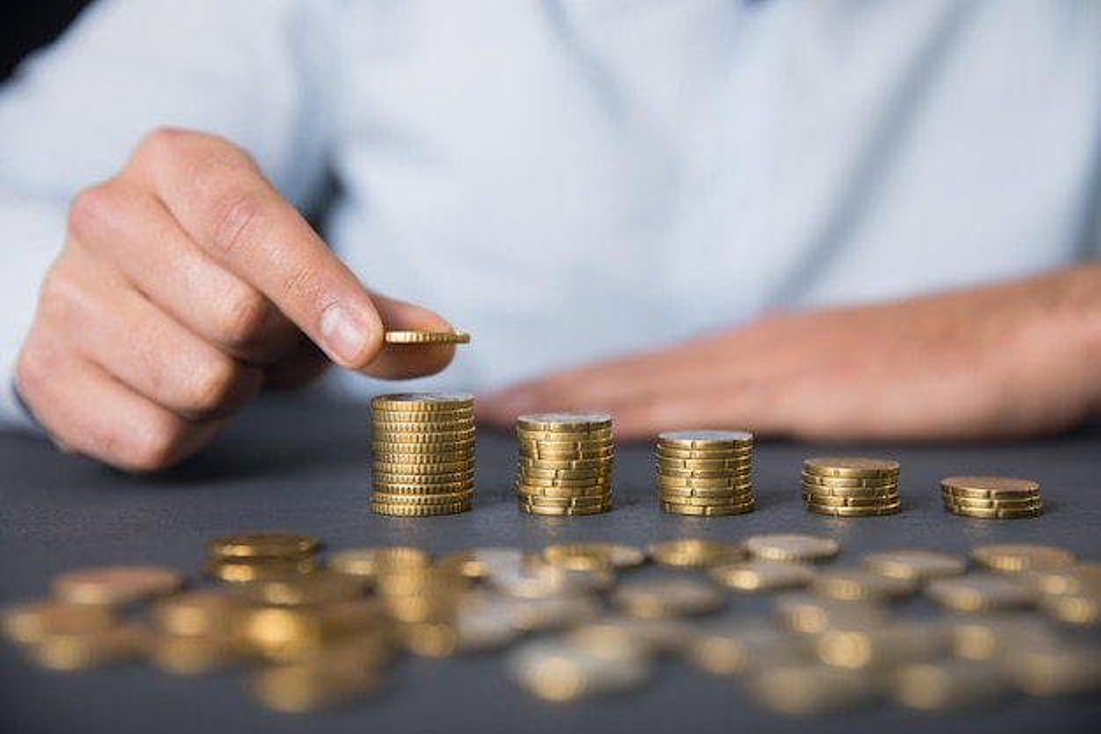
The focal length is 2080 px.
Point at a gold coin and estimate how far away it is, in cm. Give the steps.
Position in the image: (576, 671)
Endpoints: (507, 667), (651, 675)
Size in the image = sqrt((651 - 507)^2 + (675 - 667)^2) = 144 px
Actual size: about 2.4 cm
Depth = focal length * actual size / size in the image = 2080 * 2.4 / 144 = 34.7 cm
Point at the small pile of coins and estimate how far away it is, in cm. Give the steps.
Position in the image: (422, 453)
Endpoints: (417, 516), (426, 393)
Size in the image = sqrt((426 - 417)^2 + (516 - 393)^2) = 123 px
Actual size: about 2.8 cm
Depth = focal length * actual size / size in the image = 2080 * 2.8 / 123 = 47.3 cm
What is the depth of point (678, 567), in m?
0.414
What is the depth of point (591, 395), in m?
0.625
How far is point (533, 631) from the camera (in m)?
0.369
